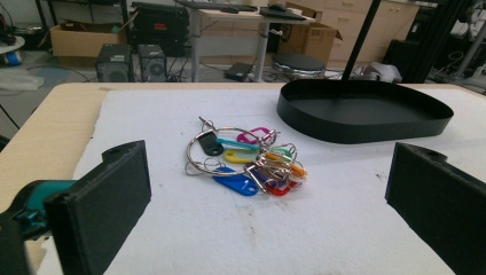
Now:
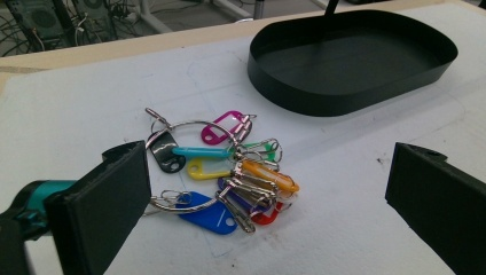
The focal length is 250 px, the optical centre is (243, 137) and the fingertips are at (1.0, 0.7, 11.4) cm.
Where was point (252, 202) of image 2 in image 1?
[270, 177]
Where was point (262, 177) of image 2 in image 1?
[280, 161]
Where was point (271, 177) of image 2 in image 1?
[286, 162]
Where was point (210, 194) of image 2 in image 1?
[239, 169]
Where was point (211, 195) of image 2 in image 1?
[240, 169]
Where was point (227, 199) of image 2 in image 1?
[252, 173]
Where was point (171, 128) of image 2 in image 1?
[216, 130]
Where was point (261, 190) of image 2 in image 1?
[278, 168]
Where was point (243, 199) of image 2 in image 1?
[264, 176]
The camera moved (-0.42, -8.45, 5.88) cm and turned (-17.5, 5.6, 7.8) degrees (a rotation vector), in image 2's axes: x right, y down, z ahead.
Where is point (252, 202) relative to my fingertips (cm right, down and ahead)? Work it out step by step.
In image 1: (270, 177)
Lens distortion: small
Corrected for the turn = (270, 177) rotated by (17.5, -5.6, -7.8) degrees = (245, 98)
Parallax in y = 98 - 202 = -104 px
Pixels from centre = 98 - 137 = -39 px
Depth = (focal length * move down - pixels from centre * move ahead) / parallax = (250 * (-8.45) - (-39) * 5.88) / (-104) = (-2112.5 - (-229.32)) / (-104) = -1883.18 / (-104) = 18.1 cm
Right of the camera = (x - centre x) * depth / focal length = (252 - 243) * 18.1 / 250 = 0.7 cm
Down from the camera = (y - centre y) * depth / focal length = (202 - 137) * 18.1 / 250 = 4.7 cm
From the fingertips = (right, down, depth) - fingertips = (0.7, 4.7, 18.1) - (1.0, 0.7, 11.4) = (-0.3, 4.0, 6.7) cm
Would closing now pinch that exact spot? no
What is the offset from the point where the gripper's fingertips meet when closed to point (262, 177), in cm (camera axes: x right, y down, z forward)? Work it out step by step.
In image 1: (280, 161)
Lens distortion: small
Corrected for the turn = (280, 161) rotated by (17.5, -5.6, -7.8) degrees = (253, 80)
Parallax in y = 80 - 177 = -97 px
Pixels from centre = 80 - 137 = -57 px
Depth = (focal length * move down - pixels from centre * move ahead) / parallax = (250 * (-8.45) - (-57) * 5.88) / (-97) = (-2112.5 - (-335.16)) / (-97) = -1777.34 / (-97) = 18.3 cm
Right of the camera = (x - centre x) * depth / focal length = (262 - 243) * 18.3 / 250 = 1.4 cm
Down from the camera = (y - centre y) * depth / focal length = (177 - 137) * 18.3 / 250 = 2.9 cm
From the fingertips = (right, down, depth) - fingertips = (1.4, 2.9, 18.3) - (1.0, 0.7, 11.4) = (0.4, 2.2, 6.9) cm
Would closing now pinch that exact spot? no
